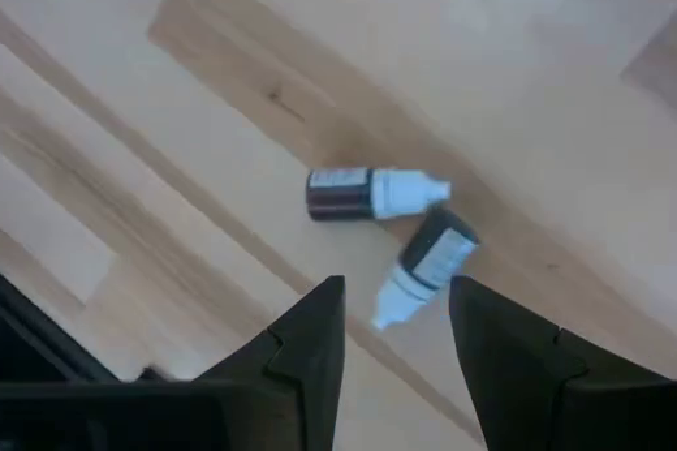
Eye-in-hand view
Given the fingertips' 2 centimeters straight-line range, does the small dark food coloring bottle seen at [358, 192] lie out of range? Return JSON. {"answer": true}
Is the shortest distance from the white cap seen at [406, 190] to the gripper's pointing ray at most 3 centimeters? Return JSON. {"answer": true}
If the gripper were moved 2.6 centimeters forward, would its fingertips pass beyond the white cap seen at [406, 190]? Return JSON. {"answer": false}
